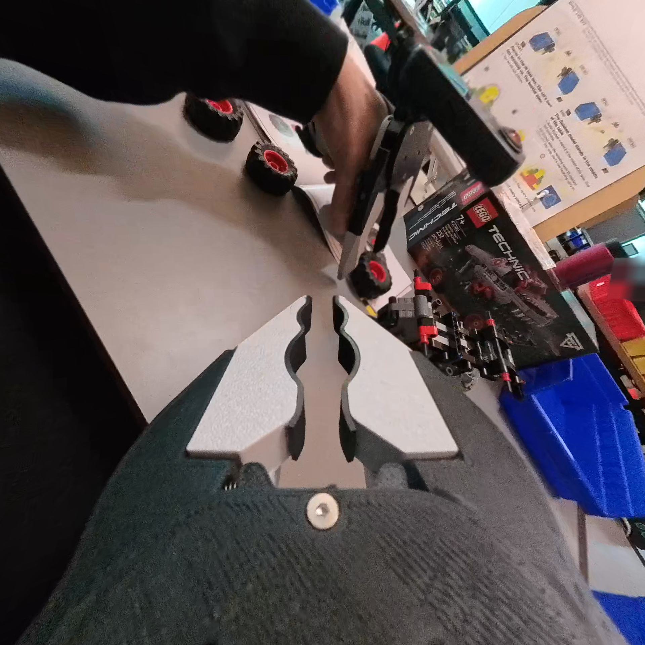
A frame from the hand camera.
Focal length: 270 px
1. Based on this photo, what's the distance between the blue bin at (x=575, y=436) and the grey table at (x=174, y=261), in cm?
73.8 cm
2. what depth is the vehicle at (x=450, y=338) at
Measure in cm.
27.4 cm
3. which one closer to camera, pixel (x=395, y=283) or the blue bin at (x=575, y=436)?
pixel (x=395, y=283)
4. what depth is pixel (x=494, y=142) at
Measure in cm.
19.2 cm
